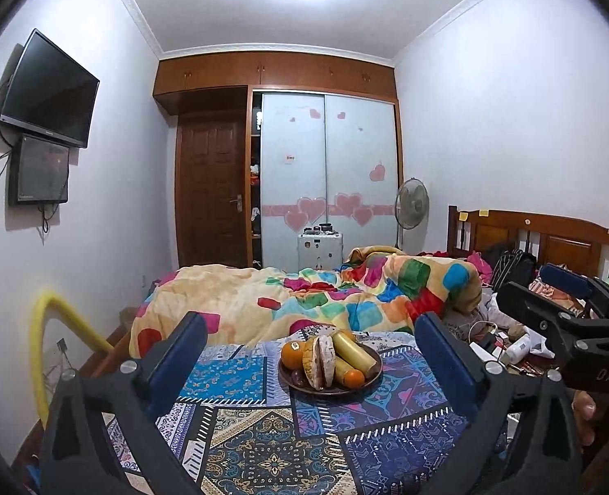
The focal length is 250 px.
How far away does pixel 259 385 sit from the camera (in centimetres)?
39.7

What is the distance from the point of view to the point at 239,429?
28.4cm

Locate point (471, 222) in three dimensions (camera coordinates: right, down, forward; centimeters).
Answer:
(115.1, -16.7, 145.9)

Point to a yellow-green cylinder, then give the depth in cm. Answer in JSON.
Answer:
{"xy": [354, 350], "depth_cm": 41.2}

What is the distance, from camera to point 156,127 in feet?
6.81

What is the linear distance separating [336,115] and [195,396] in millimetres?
2440

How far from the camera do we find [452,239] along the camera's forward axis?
1667 millimetres

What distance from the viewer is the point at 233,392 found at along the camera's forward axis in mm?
372

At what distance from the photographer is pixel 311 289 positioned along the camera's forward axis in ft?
3.71

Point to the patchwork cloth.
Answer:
(266, 461)

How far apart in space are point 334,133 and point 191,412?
2379 mm

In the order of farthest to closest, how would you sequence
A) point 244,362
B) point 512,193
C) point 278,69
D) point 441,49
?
1. point 278,69
2. point 441,49
3. point 512,193
4. point 244,362

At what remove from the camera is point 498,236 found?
121.3 cm

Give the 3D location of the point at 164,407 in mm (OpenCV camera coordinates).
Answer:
(-52, 59, 68)

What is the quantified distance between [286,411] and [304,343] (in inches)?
5.51

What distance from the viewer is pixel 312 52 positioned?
1.98 m

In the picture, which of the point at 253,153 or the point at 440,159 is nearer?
the point at 440,159

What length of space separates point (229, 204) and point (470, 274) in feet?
8.25

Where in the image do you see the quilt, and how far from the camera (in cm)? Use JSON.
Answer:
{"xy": [311, 301], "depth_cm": 90.7}

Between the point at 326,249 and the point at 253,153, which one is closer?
the point at 326,249
